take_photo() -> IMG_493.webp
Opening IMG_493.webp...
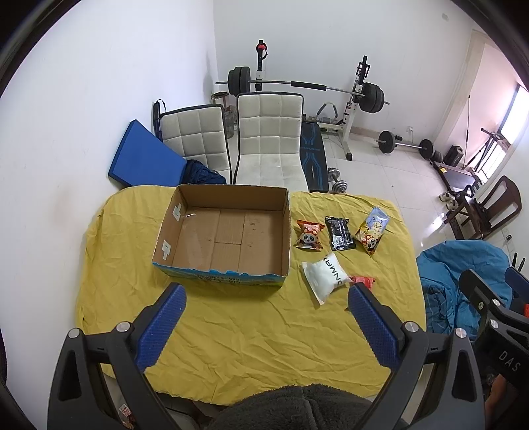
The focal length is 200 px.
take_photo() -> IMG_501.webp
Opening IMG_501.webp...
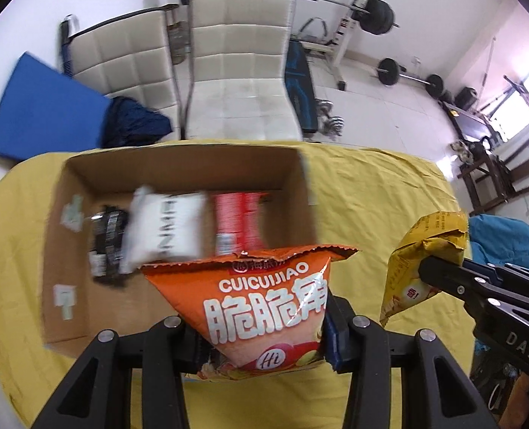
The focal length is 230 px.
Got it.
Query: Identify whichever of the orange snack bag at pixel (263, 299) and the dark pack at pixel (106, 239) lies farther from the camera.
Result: The dark pack.
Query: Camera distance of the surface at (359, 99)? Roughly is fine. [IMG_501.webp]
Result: 157 cm.
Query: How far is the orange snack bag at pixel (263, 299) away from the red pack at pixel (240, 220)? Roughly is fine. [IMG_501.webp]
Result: 24 cm.
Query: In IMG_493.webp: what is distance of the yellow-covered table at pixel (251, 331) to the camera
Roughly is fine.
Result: 45 cm.
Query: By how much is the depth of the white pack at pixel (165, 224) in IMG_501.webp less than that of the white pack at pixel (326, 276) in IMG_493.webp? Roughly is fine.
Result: 23 cm.
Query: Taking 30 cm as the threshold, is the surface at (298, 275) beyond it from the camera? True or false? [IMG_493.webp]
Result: True.
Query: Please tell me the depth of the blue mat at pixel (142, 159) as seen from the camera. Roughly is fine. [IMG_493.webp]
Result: 75 cm.
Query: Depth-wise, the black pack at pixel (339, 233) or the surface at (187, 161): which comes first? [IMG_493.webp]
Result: The black pack at pixel (339, 233).
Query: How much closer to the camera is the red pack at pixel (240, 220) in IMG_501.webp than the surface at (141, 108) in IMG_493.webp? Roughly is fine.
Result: 43 cm.
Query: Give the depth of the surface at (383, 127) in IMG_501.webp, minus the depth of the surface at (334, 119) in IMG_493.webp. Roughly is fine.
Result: -51 cm.
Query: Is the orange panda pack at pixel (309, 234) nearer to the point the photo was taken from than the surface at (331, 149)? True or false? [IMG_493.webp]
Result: True.
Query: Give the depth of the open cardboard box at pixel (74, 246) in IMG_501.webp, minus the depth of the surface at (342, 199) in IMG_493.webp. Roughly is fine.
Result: -43 cm.
